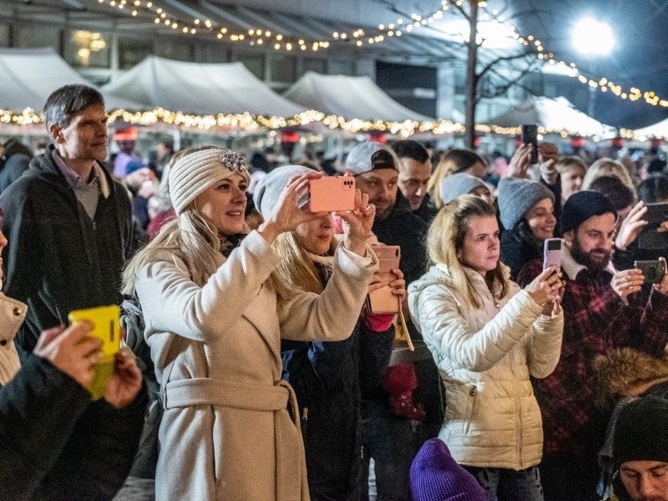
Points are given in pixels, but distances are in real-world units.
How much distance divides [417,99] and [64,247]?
35036 millimetres

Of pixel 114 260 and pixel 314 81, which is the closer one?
pixel 114 260

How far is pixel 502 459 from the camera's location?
4.91 metres

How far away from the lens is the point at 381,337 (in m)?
4.41

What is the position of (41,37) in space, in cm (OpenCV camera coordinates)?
(-676, -494, 2668)

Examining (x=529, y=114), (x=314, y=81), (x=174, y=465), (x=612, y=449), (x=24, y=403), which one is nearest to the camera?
(x=24, y=403)

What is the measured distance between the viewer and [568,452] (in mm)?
5374

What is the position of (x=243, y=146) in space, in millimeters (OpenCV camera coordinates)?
(-2565, -2929, 32578)

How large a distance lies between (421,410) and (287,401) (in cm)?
155

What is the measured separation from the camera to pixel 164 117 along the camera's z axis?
19.1 m

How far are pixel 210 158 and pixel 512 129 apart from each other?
2770 cm

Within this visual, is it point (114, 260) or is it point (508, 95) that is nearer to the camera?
point (114, 260)

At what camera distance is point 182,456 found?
3655mm

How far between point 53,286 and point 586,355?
2518 millimetres

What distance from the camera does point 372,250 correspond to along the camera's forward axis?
400 centimetres

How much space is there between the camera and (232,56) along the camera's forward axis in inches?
1290

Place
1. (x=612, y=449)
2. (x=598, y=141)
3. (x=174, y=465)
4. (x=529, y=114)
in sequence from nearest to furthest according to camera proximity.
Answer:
(x=174, y=465)
(x=612, y=449)
(x=529, y=114)
(x=598, y=141)

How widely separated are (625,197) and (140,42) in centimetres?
2323

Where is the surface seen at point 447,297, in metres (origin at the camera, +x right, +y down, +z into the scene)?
(0.50, 0.21, 5.12)

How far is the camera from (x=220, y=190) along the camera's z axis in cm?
395

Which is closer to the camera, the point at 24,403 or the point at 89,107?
the point at 24,403

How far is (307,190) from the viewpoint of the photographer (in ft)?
12.0

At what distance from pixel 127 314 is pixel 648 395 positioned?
7.69 ft
